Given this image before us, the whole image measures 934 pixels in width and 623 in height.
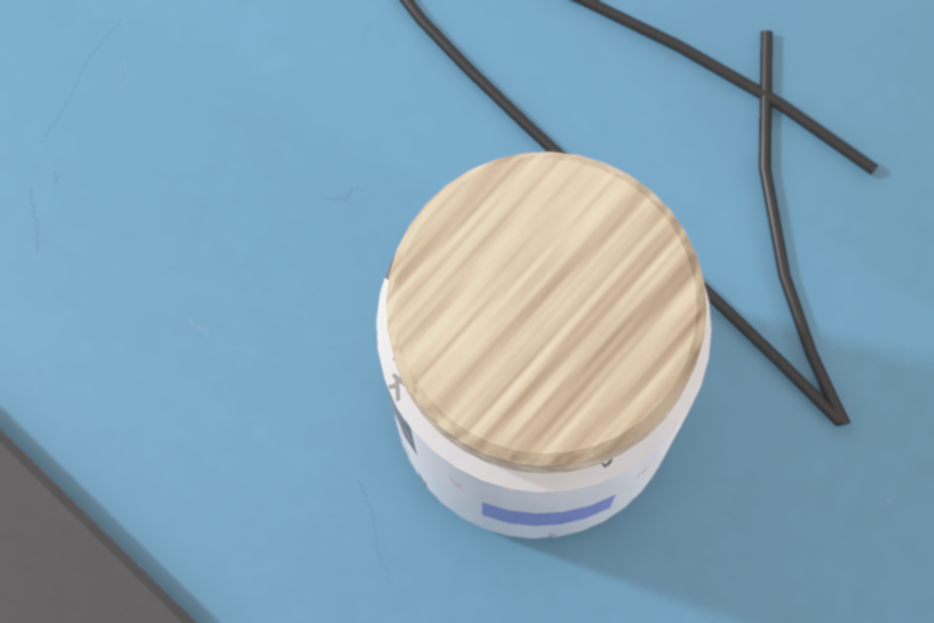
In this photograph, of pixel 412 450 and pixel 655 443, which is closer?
pixel 655 443

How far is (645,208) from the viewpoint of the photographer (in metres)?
0.411

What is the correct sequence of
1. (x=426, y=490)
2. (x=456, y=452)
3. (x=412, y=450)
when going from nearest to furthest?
(x=456, y=452), (x=412, y=450), (x=426, y=490)

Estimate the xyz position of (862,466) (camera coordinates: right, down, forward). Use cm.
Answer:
(9.3, 3.6, 51.1)

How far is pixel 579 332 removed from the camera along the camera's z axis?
1.334ft

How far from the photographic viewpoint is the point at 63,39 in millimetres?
535

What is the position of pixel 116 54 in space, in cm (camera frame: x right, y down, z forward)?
(-8.6, -6.3, 53.4)

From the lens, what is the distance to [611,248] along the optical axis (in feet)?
1.345

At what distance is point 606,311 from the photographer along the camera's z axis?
16.04 inches

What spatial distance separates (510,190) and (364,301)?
115mm

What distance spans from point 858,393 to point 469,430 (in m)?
0.145

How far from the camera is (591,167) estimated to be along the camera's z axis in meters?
0.413

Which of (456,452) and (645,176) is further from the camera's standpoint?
(645,176)

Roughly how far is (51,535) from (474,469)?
12.5 centimetres

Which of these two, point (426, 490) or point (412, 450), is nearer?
point (412, 450)

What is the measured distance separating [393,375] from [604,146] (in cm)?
12.6

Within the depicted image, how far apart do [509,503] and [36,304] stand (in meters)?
0.142

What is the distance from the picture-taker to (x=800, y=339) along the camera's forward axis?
0.516 metres

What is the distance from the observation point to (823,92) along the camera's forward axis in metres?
0.530

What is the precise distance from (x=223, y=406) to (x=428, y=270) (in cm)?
12.2

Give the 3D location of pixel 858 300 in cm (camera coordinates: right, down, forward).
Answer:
(9.3, -0.3, 51.9)

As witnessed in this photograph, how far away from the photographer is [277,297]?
52.1 centimetres

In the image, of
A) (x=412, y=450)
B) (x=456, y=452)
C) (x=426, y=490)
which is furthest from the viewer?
(x=426, y=490)
